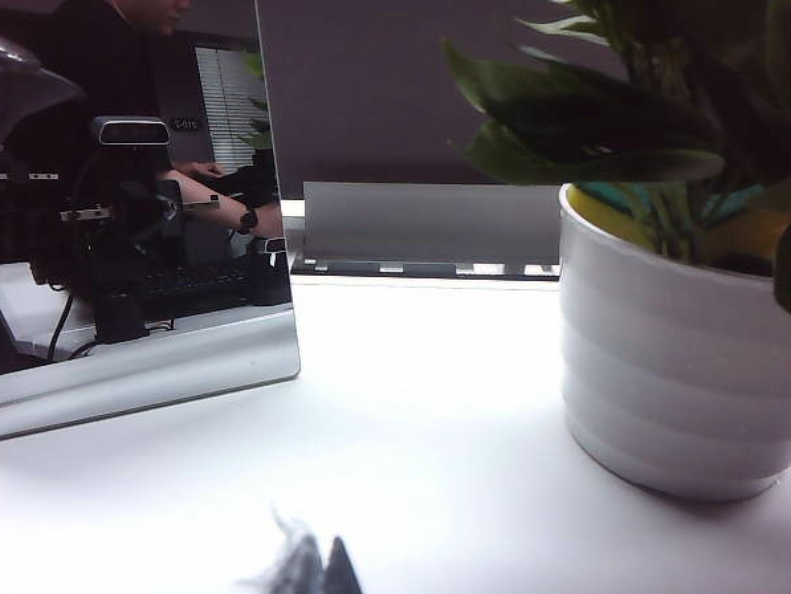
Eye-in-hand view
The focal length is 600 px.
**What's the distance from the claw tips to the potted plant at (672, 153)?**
~16.1 cm

